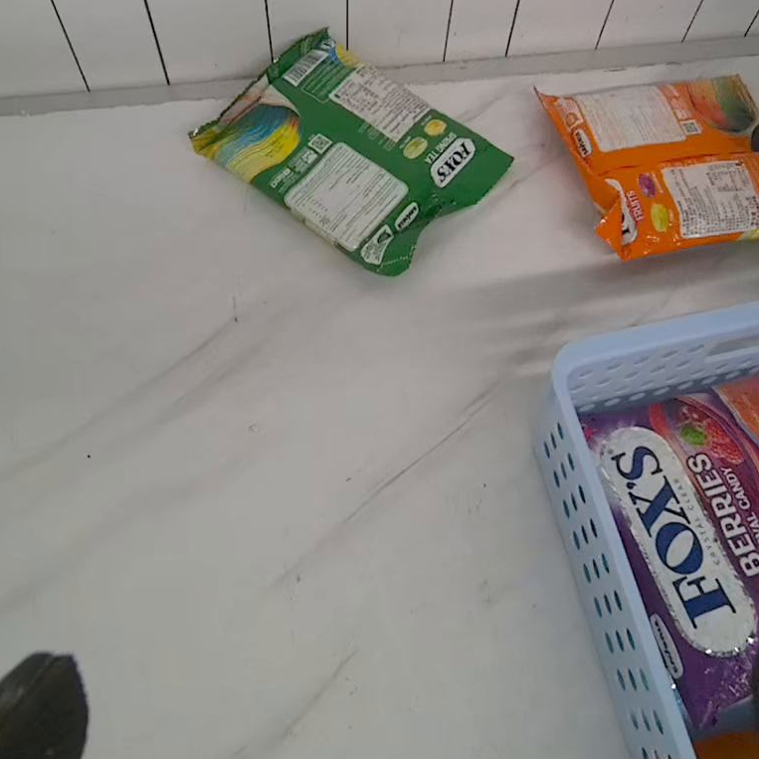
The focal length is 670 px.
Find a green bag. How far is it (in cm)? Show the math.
Pixel: (329, 136)
Opposite edges: (252, 83), (441, 214)
Apparent size = sqrt((441 - 252)^2 + (214 - 83)^2) = 230 px
Physical size: about 15.8 cm
Distance = focal length * physical size / apparent size = 670 * 15.8 / 230 = 46.0 cm
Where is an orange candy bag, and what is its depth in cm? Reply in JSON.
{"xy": [680, 182], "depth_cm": 42.9}
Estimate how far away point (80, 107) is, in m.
0.471
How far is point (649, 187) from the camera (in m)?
0.426
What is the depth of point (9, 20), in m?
0.435
